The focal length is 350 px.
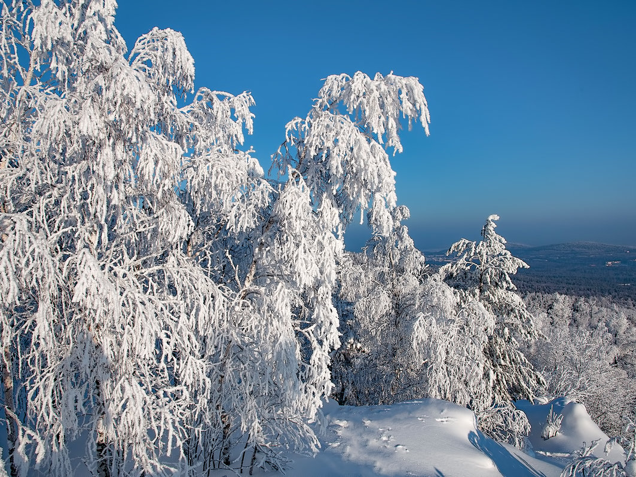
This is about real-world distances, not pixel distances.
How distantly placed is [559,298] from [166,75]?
5093 cm

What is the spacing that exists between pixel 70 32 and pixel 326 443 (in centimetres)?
686

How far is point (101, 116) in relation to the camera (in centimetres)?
363

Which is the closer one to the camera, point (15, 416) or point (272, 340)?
point (15, 416)

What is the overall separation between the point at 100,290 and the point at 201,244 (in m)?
2.61

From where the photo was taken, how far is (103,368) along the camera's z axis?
148 inches

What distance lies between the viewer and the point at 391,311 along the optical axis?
13.4m

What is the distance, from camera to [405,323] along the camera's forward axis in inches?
445

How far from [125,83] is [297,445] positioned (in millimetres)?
5074

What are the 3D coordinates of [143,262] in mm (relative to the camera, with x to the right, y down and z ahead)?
(-2543, 354, 5176)

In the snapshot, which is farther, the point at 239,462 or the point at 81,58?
the point at 239,462

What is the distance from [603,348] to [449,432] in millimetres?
23605

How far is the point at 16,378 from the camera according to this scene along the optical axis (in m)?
4.47

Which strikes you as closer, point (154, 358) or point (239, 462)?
point (154, 358)

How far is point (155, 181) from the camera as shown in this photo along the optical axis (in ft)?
13.0

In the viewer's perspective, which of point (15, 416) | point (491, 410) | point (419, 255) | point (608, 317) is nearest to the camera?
point (15, 416)

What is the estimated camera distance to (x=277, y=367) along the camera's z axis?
192 inches

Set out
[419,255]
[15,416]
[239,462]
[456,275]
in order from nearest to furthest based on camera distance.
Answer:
[15,416] < [239,462] < [456,275] < [419,255]

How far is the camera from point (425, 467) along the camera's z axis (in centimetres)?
482

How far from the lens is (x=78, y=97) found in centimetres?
361

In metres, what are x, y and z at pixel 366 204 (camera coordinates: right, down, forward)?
(0.73, -0.51, 5.27)

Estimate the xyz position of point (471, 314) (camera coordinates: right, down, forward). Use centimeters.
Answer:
(446, 220, 1019)

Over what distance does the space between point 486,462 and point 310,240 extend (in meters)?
4.22
